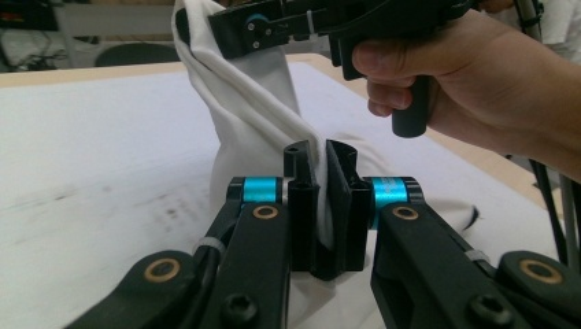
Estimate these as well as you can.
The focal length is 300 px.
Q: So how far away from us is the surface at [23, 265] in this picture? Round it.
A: The camera is 19 centimetres from the surface at [23, 265].
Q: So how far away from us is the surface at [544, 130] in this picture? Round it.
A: The camera is 16 centimetres from the surface at [544, 130].
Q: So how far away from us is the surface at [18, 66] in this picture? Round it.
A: The camera is 154 centimetres from the surface at [18, 66].
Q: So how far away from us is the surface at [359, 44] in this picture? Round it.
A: The camera is 16 centimetres from the surface at [359, 44].
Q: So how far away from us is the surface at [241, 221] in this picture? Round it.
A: The camera is 7 centimetres from the surface at [241, 221].
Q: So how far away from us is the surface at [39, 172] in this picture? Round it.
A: The camera is 25 centimetres from the surface at [39, 172].
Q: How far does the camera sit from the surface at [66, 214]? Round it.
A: It's roughly 22 centimetres from the lens.
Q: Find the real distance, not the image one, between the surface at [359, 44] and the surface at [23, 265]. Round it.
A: Roughly 24 centimetres.
